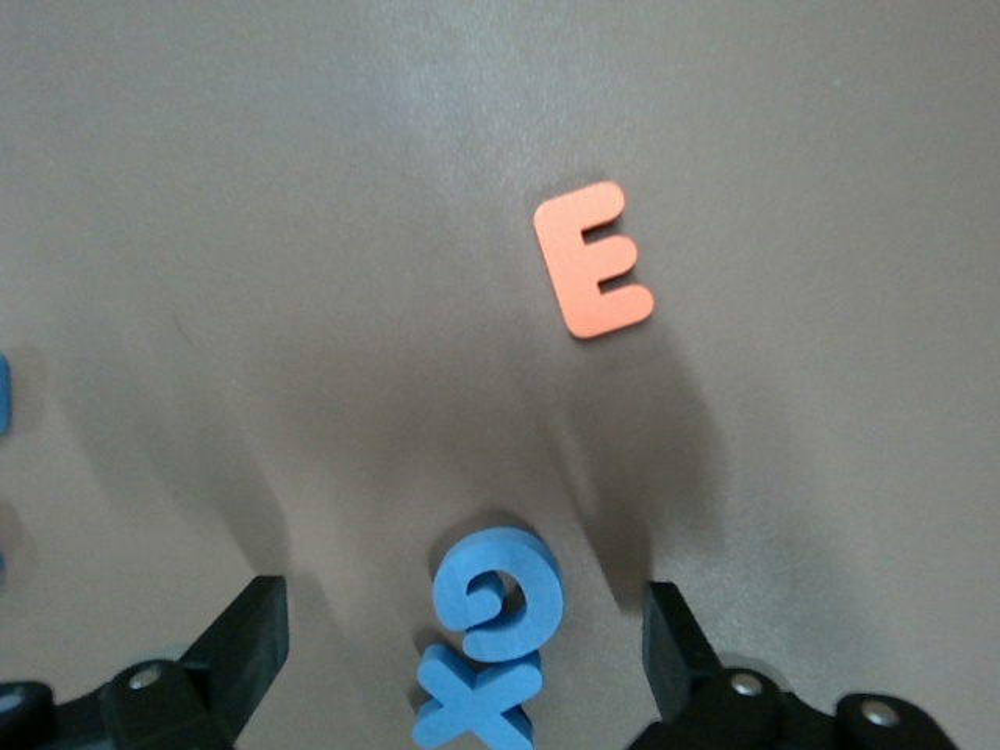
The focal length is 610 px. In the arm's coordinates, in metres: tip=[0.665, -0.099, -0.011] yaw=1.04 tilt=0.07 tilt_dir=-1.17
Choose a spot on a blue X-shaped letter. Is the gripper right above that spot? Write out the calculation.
Blue X-shaped letter: pixel (480, 703)
Where the gripper would land: (466, 610)
Error right in the image ≈ 0.004 m
Error up in the image ≈ -0.019 m
Image right, in the arm's axes = (cos(yaw), sin(yaw)) = (cos(1.04), sin(1.04)) = (0.506, 0.862)
Image up, in the arm's axes = (-sin(yaw), cos(yaw)) = (-0.862, 0.506)
Move = error right * image right + error up * image up = 0.004 * (0.506, 0.862) + (-0.019) * (-0.862, 0.506) = (0.018, -0.006) m
Goal = tip + move = (0.665, -0.099) + (0.018, -0.006) = (0.683, -0.105) m
Length of the move = sqrt(0.018^2 + (-0.006)^2) = 0.019 m
Lined up (within 0.02 m)? 0.019 < 0.02, so yes
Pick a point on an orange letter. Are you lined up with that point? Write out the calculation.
Orange letter: pixel (578, 264)
Where the gripper would land: (466, 610)
Error right in the image ≈ 0.029 m
Error up in the image ≈ 0.091 m
Image right, in the arm's axes = (cos(yaw), sin(yaw)) = (cos(1.04), sin(1.04)) = (0.506, 0.862)
Image up, in the arm's axes = (-sin(yaw), cos(yaw)) = (-0.862, 0.506)
Move = error right * image right + error up * image up = 0.029 * (0.506, 0.862) + 0.091 * (-0.862, 0.506) = (-0.064, 0.071) m
Goal = tip + move = (0.665, -0.099) + (-0.064, 0.071) = (0.601, -0.028) m
Length of the move = sqrt((-0.064)^2 + 0.071^2) = 0.096 m
Lined up (within 0.02 m)? 0.096 >= 0.02, so no
